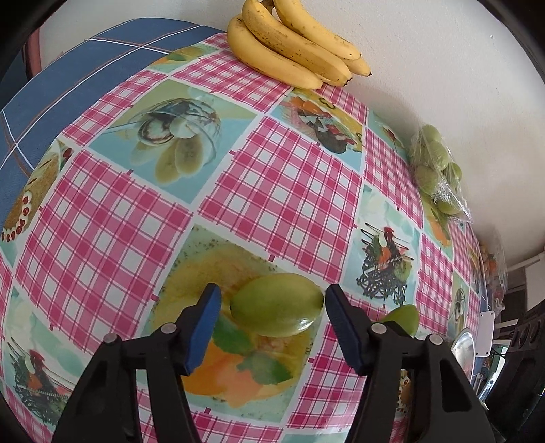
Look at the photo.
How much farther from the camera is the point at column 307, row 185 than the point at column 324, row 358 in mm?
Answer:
41 mm.
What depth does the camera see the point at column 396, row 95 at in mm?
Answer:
258 mm.
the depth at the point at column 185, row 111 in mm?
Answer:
156 mm.
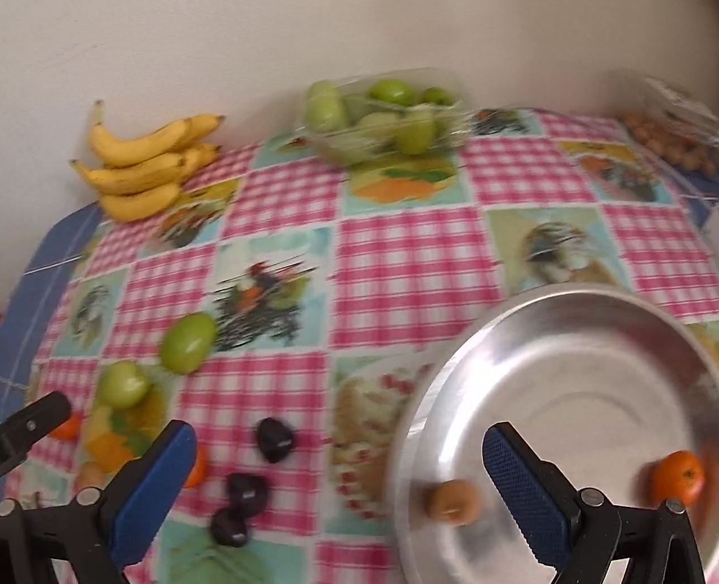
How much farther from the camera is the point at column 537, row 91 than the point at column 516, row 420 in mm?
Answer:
176 mm.
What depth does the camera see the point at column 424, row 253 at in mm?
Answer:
266 mm.
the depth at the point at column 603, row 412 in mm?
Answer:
168 mm.
